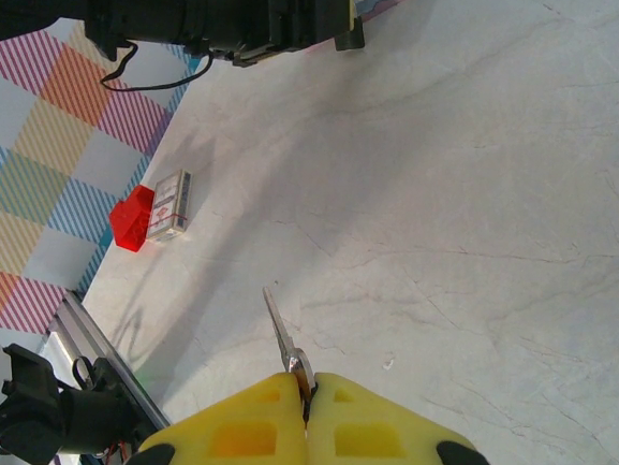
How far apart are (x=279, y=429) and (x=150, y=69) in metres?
0.75

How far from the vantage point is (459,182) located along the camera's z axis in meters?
0.31

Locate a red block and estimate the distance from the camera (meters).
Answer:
(132, 222), 0.554 meters

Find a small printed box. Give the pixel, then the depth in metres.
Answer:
(172,204), 0.526 metres

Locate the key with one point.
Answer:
(285, 339)

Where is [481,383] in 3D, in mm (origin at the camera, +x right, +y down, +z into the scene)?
(102, 90, 251)

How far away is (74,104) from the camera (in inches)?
25.02

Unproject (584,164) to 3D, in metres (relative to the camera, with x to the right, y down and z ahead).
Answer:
(0.167, -0.041, 0.259)

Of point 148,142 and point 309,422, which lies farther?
point 148,142

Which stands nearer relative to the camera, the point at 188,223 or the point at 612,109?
the point at 612,109

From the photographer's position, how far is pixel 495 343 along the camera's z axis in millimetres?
254

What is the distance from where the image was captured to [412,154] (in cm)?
34.4

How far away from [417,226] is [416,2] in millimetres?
232

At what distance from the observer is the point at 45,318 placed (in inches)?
26.88

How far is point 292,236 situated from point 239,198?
106 mm

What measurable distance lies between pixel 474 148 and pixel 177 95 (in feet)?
1.93

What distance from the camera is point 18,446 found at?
0.35 meters

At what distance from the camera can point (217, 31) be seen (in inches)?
12.41

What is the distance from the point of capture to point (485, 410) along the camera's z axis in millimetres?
244

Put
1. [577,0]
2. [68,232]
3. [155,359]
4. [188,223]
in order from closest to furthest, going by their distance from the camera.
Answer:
1. [577,0]
2. [155,359]
3. [188,223]
4. [68,232]
